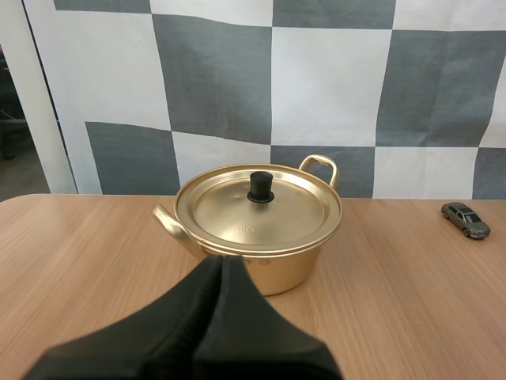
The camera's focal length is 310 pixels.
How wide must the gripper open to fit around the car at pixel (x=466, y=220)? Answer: 0.028 meters
